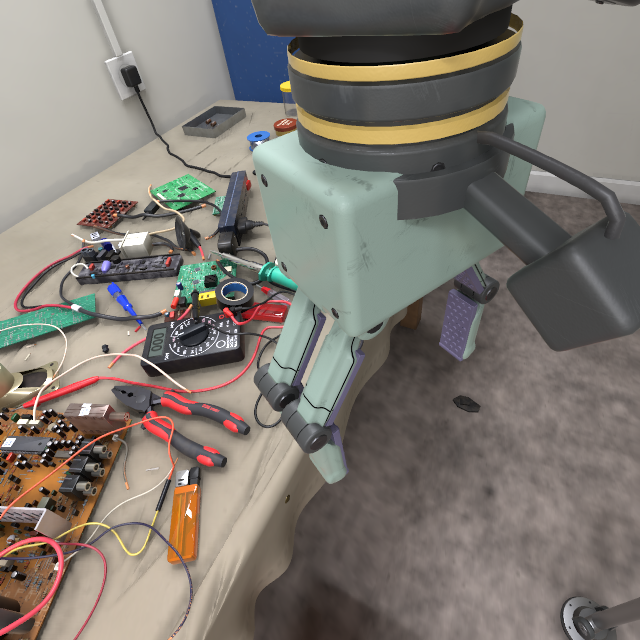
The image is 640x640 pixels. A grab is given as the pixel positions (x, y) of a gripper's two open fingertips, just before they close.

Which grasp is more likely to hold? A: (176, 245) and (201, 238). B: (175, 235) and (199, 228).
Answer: A

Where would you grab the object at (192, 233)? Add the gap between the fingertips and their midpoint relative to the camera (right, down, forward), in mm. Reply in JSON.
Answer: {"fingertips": [[172, 245], [206, 236]], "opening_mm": 56, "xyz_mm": [-215, -131, 659]}

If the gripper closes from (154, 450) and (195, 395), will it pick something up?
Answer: Yes

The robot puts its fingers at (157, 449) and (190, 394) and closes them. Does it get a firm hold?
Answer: Yes

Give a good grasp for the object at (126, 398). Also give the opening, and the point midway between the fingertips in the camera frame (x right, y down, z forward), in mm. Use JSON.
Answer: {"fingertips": [[146, 454], [209, 393]], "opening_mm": 89, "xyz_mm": [-154, 112, 439]}

